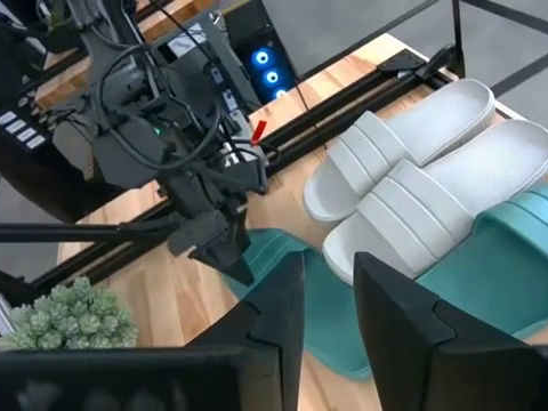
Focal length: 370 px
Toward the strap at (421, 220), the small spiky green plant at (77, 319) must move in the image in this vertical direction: up.
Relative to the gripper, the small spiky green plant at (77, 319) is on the left.
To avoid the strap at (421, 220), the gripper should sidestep left.
